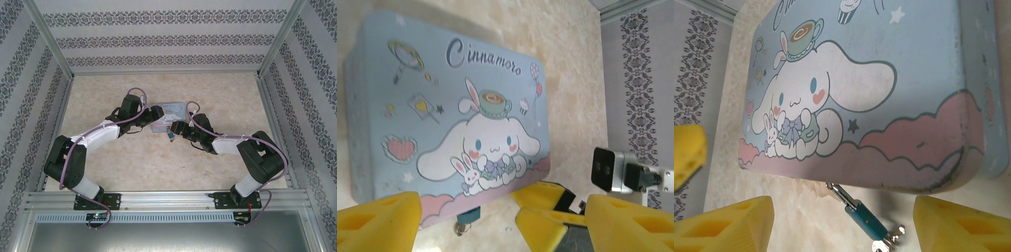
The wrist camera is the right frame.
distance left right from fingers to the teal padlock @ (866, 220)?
Should be 1.4 centimetres right.
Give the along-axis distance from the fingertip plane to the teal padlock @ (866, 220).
Close to 2.0 centimetres.
